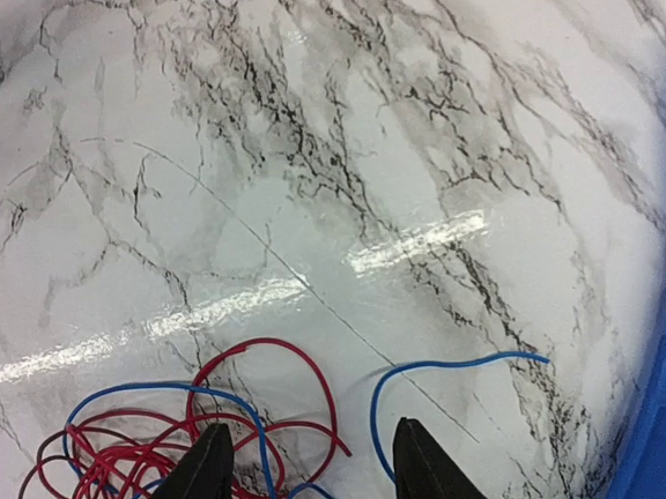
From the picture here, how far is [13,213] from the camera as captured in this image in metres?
0.147

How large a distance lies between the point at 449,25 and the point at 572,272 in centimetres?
12.0

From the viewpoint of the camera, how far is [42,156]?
15.0 centimetres

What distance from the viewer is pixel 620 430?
141 millimetres

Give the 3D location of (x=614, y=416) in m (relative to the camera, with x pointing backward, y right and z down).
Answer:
(-0.141, 0.130, 0.077)

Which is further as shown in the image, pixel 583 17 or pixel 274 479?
pixel 583 17

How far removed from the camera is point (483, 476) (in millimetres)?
139

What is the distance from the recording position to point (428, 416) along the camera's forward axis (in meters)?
0.142

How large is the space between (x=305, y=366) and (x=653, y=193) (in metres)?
0.181

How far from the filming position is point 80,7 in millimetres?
157

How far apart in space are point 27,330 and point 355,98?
0.586ft

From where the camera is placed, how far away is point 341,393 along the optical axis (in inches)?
5.60

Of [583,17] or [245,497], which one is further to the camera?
[583,17]

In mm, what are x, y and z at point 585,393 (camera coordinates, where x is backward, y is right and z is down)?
(-143, 110, 63)

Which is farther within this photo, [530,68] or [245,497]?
[530,68]

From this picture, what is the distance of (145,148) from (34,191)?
6.3 cm

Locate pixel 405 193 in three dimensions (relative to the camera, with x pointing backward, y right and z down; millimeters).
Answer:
(-149, 27, -21)

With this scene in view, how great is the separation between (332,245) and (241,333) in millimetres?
47

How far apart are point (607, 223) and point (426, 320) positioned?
95mm

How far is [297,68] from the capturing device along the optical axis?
0.153 m

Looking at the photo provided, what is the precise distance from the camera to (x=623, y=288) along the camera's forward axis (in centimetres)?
14.7
